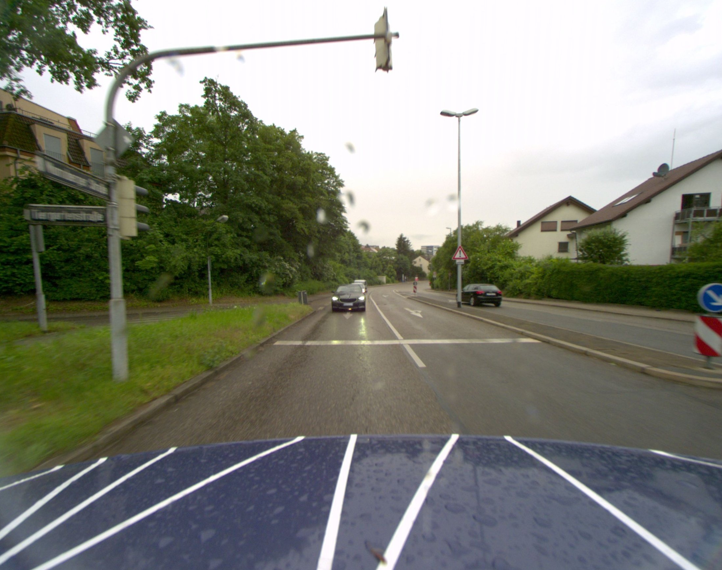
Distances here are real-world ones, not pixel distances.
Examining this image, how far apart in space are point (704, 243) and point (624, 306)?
4.31 metres

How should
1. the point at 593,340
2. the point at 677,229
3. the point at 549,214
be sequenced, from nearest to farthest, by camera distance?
the point at 593,340, the point at 677,229, the point at 549,214

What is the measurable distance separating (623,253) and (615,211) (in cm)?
493

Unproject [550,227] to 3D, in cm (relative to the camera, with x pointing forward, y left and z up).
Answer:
(4250, -2621, 798)

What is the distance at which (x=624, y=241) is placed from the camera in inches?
879

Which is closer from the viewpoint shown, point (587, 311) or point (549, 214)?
point (587, 311)

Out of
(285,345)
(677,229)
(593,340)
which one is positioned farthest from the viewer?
(677,229)

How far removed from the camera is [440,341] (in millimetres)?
8450

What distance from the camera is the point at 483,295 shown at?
17.6 m

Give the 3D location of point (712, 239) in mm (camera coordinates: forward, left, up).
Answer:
(14462, -16400, 2156)

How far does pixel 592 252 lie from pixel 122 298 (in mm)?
32684

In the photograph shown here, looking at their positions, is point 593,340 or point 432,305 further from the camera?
point 432,305

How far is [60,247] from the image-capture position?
560 inches

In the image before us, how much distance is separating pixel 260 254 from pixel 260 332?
18.6m

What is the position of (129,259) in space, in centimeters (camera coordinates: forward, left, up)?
(1615, 1277, 141)

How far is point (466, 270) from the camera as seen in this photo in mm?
40610

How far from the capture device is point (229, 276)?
76.7ft

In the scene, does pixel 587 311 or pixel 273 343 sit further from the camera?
pixel 587 311

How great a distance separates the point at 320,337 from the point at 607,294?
17644 millimetres

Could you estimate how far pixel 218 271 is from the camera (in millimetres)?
21333

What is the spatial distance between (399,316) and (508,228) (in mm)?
28598

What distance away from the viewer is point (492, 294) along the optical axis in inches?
688

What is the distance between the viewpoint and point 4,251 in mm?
12660
